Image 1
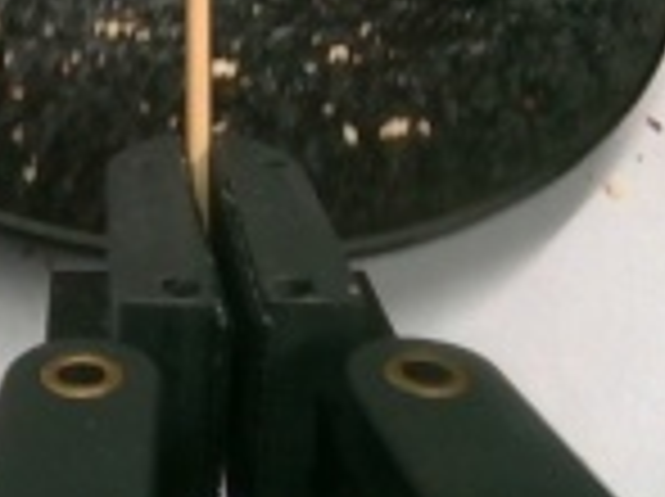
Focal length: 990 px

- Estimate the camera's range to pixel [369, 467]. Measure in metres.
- 0.070 metres
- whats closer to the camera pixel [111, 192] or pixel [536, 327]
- Pixel [111, 192]
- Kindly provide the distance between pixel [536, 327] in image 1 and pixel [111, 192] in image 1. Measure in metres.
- 0.112 metres
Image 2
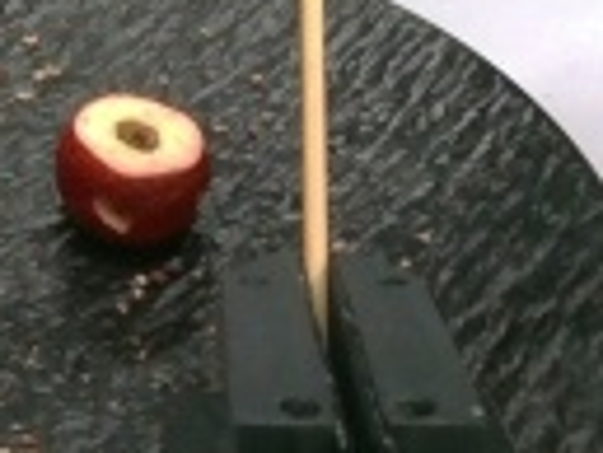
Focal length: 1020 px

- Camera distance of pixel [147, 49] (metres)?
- 0.250 metres
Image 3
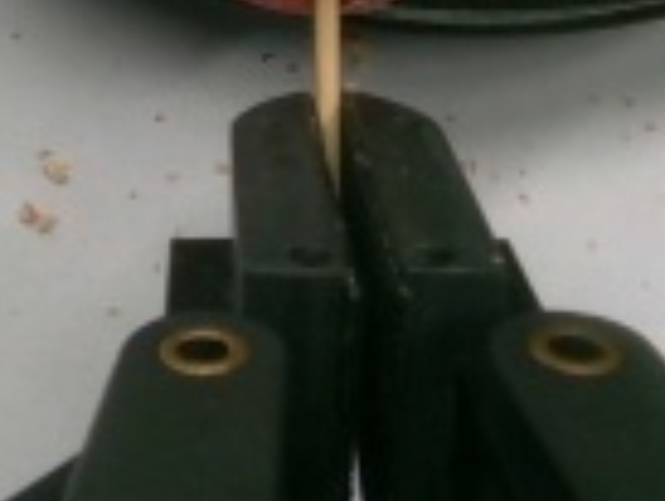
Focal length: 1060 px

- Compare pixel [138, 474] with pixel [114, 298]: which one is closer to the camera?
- Pixel [138, 474]
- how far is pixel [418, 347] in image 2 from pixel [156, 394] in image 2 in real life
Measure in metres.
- 0.108 metres
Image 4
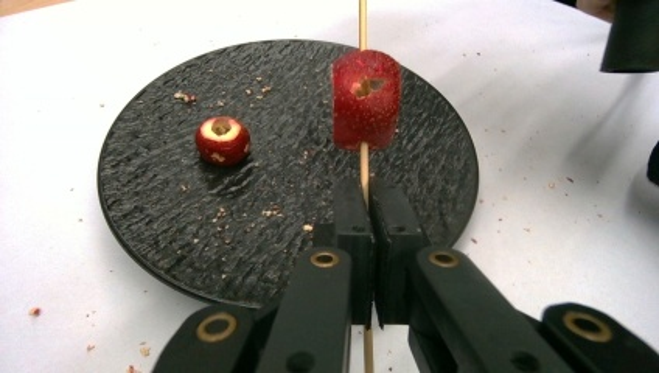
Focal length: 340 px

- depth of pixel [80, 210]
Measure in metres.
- 0.180 metres
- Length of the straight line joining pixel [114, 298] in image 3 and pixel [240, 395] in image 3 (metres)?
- 0.079 metres
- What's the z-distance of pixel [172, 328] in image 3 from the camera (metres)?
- 0.075 metres
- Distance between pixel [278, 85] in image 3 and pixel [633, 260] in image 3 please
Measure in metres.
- 0.058 metres
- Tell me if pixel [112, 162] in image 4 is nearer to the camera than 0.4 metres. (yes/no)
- Yes
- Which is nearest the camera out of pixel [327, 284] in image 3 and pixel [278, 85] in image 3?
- Pixel [327, 284] in image 3
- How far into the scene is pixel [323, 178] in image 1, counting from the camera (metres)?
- 0.168 metres
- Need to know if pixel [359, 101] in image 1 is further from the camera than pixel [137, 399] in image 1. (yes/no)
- Yes
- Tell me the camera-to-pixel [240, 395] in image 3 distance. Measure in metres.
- 0.068 metres
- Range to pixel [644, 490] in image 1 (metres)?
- 0.179 metres
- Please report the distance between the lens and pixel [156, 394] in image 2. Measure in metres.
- 0.182 metres
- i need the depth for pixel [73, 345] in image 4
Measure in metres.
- 0.140 metres
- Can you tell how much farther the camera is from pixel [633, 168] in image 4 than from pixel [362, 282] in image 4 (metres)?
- 0.153 metres
